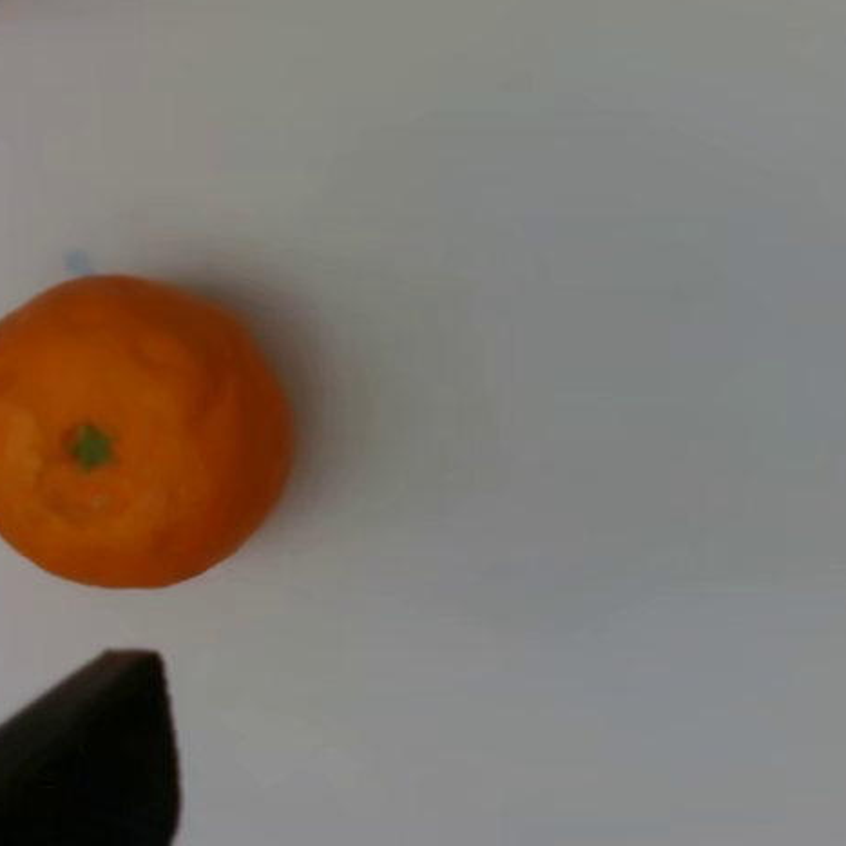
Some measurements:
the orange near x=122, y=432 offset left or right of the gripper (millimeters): left 98
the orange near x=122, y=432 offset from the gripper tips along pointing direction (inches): 4.8
